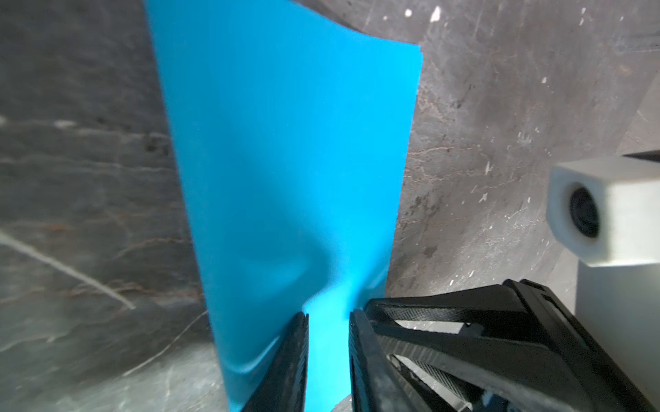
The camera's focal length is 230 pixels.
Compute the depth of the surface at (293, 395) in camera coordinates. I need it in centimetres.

6.5 cm.

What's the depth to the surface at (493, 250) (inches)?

9.1 in.

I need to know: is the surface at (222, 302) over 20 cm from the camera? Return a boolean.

False

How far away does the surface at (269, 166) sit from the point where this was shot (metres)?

0.074 m.

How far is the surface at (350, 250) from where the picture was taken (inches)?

4.3 in.

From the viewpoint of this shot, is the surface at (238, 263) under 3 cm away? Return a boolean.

False

